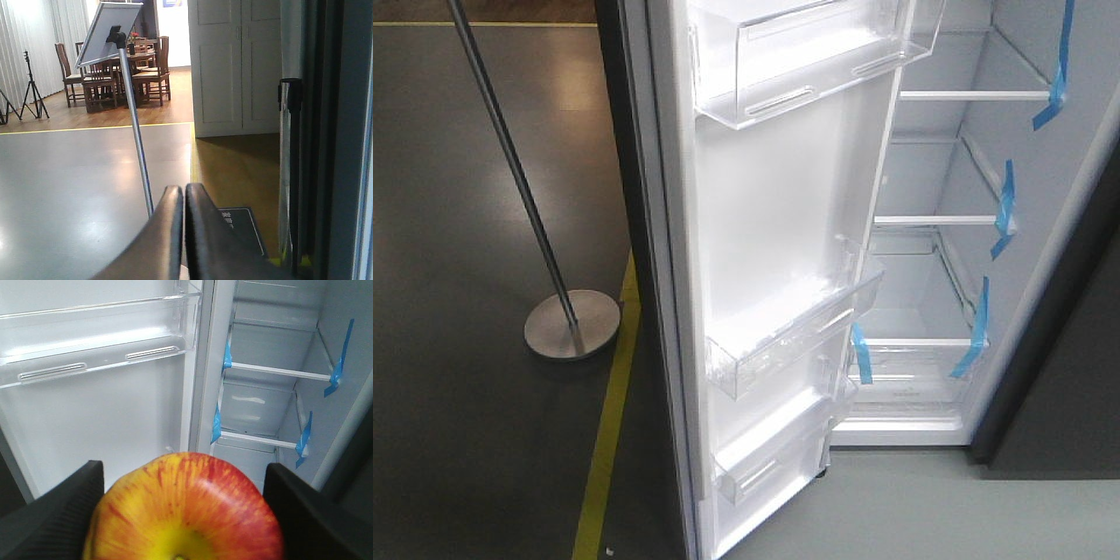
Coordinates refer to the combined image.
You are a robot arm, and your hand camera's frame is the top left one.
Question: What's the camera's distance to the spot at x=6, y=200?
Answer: Approximately 228.0 centimeters.

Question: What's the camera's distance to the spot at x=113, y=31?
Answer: Approximately 97.6 centimeters.

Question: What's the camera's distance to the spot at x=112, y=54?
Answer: Approximately 109.6 centimeters.

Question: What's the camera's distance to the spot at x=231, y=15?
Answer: Approximately 280.2 centimeters.

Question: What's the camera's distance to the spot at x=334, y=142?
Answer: Approximately 45.4 centimeters.

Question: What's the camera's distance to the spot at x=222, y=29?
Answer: Approximately 284.5 centimeters.

